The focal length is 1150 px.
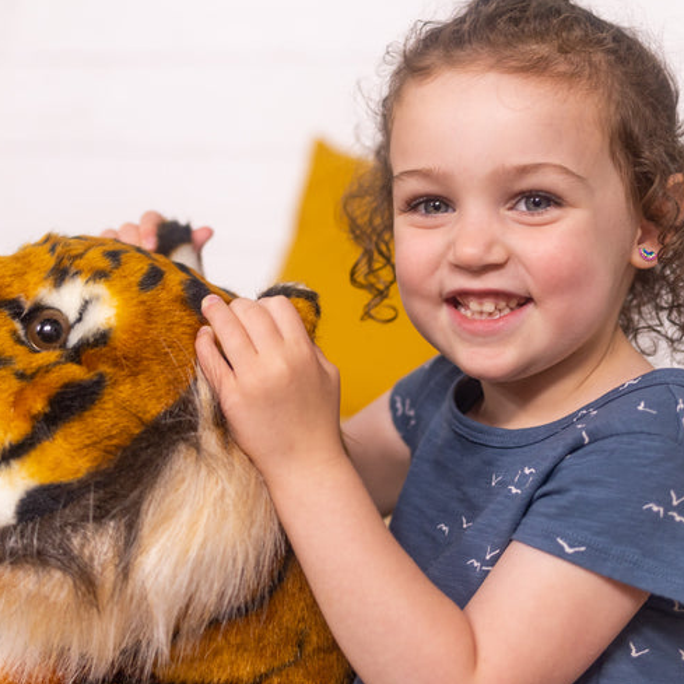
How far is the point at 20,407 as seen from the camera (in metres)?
0.62

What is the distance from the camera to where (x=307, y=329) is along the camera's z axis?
75 cm

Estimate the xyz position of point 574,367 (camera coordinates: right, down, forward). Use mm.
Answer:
(166, 18, 835)

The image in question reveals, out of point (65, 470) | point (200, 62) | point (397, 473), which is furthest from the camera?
point (200, 62)

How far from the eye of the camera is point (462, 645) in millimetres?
683

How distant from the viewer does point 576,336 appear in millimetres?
794

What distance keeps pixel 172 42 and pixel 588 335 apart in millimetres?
1217

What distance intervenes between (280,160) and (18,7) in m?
0.54

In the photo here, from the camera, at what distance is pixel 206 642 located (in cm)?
67

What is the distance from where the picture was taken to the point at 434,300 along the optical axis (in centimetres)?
82

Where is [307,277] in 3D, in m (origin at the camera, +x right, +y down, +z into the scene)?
(-0.04, -0.08, 1.39)

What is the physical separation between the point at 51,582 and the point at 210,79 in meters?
1.33

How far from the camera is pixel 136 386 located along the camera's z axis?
648 millimetres

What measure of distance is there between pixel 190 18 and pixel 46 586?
1.38m

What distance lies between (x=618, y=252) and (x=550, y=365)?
9 cm

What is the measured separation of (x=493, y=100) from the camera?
771 mm

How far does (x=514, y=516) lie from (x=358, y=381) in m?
0.54

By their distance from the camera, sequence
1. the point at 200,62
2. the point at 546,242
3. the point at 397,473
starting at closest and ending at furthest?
the point at 546,242
the point at 397,473
the point at 200,62

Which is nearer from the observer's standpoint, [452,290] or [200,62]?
[452,290]

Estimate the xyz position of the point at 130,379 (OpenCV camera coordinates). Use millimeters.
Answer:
(-120, 22, 649)

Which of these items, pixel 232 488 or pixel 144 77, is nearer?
pixel 232 488

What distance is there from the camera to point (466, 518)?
84cm
